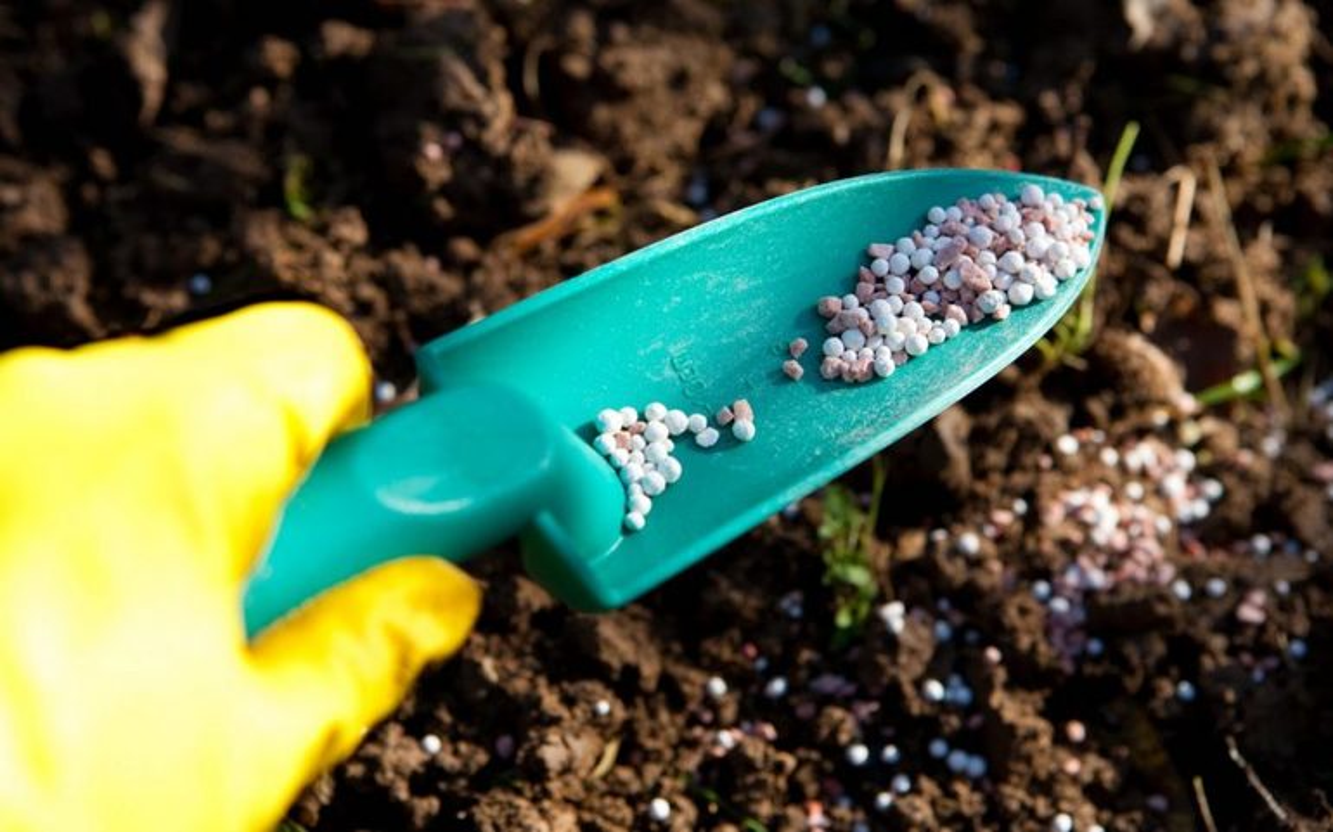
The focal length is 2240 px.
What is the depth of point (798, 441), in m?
0.534
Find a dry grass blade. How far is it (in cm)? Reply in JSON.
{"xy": [1245, 291], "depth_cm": 65.1}
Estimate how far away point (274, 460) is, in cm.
47.0
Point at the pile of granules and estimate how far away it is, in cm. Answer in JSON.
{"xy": [949, 279], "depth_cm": 55.1}
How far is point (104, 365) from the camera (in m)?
0.469
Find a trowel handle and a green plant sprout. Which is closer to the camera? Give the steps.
Trowel handle: at (407, 495), depth ≈ 47.6 cm
Green plant sprout: at (1084, 312), depth ≈ 62.3 cm
Compare the depths: 47.6 < 62.3
Answer: trowel handle
